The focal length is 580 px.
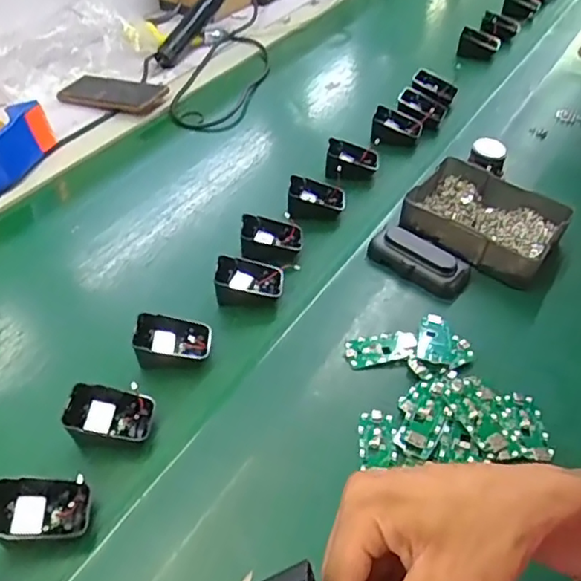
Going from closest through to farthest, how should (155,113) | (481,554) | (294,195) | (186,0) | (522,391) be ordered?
(481,554), (522,391), (294,195), (155,113), (186,0)

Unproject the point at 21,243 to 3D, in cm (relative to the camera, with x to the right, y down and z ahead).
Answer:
(-37.1, -6.5, 80.8)

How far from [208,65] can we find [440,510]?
0.989 meters

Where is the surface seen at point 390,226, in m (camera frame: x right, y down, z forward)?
(0.110, -0.070, 0.641)

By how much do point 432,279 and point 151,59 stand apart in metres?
0.662

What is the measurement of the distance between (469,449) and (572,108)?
2.133ft

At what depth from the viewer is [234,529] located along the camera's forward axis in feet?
1.417

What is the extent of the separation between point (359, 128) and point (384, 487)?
1187mm

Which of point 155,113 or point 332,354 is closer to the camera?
point 332,354

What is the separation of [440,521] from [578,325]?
0.405m

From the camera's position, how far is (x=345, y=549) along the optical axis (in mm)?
266

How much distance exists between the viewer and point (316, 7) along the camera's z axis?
1250mm

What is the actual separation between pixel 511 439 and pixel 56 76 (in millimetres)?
867

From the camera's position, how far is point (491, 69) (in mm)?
1072

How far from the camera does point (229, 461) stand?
48.3 cm

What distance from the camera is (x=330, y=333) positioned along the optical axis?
576 mm

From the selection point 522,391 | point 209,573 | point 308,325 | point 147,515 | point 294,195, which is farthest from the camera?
point 294,195

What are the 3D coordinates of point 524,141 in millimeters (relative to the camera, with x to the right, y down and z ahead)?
(340, -217, 850)

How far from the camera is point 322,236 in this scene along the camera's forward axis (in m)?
0.688

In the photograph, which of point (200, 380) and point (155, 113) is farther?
point (155, 113)

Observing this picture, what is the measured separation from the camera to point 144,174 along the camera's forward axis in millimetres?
866

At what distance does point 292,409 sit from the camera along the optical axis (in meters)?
0.515

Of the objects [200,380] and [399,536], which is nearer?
[399,536]
